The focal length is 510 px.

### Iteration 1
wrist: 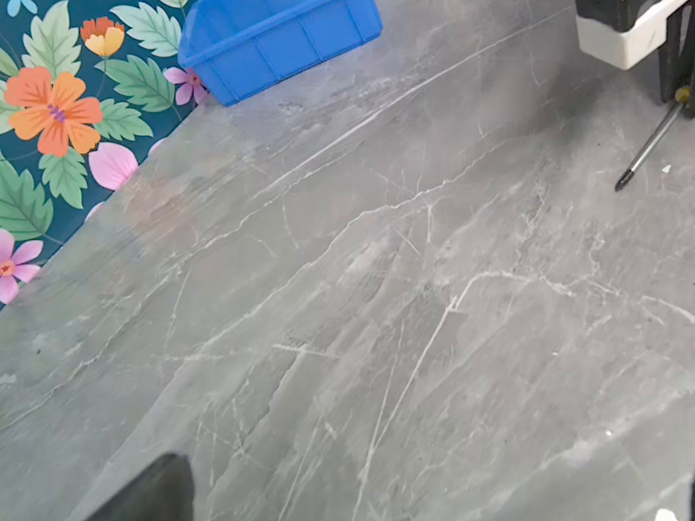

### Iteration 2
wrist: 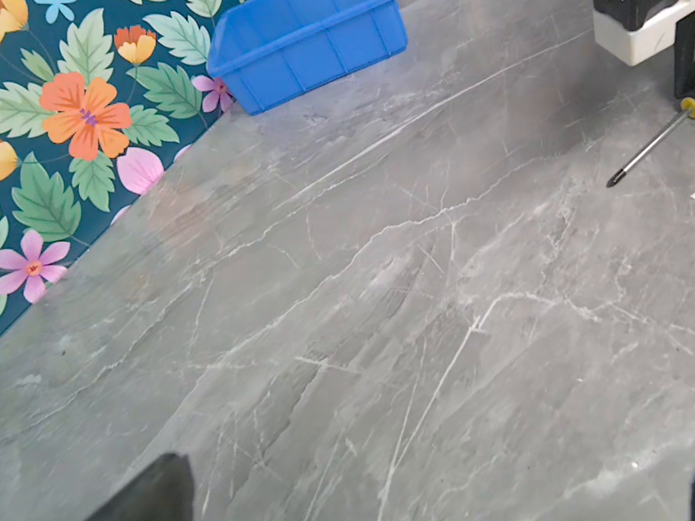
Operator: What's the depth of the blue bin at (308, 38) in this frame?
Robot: 49.2 centimetres
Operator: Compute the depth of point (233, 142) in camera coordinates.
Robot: 55.4 centimetres
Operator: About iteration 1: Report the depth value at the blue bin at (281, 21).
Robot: 48.3 centimetres
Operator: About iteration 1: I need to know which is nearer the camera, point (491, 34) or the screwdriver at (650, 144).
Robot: the screwdriver at (650, 144)
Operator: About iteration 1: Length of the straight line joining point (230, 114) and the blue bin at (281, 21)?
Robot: 11.5 centimetres
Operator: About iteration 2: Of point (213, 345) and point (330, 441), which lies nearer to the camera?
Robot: point (330, 441)
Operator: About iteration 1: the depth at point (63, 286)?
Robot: 49.9 centimetres
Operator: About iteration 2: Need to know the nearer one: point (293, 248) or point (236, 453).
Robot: point (236, 453)
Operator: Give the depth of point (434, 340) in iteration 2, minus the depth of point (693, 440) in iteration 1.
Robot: 10.1 centimetres
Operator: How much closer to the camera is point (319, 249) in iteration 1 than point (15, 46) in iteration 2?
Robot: 11.7 centimetres
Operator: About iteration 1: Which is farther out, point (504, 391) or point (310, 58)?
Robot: point (310, 58)
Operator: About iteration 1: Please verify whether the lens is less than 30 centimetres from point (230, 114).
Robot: nope
